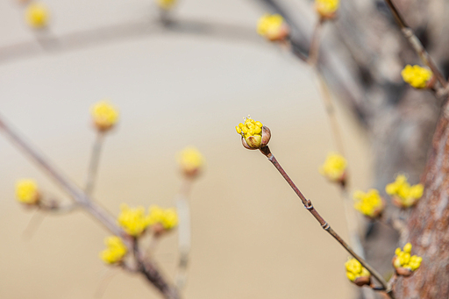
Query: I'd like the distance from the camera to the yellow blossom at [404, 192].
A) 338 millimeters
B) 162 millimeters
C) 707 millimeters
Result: B) 162 millimeters
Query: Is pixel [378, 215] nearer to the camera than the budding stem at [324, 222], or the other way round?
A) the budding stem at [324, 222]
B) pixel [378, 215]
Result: A) the budding stem at [324, 222]
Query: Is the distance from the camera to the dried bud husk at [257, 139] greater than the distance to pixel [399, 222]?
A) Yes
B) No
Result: B) No
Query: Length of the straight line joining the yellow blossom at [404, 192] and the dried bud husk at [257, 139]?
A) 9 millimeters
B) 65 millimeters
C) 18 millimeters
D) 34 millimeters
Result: B) 65 millimeters
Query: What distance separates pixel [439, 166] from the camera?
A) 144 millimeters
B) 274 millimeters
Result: A) 144 millimeters
